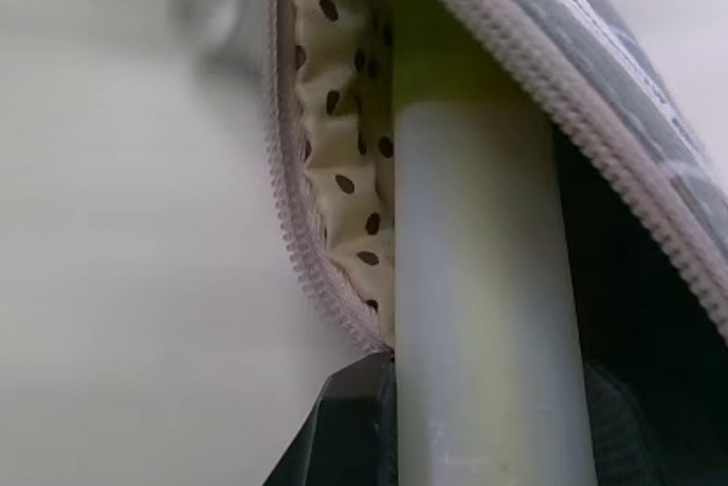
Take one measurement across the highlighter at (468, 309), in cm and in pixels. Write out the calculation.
Physical span ≈ 2.2 cm
Opposite edges: (396, 312), (572, 307)
Span in the image = √((572 − 396)² + (312 − 307)²) = 176 px
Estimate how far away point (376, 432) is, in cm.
7.0
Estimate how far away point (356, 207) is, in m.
0.103
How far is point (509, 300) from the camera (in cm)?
8.3
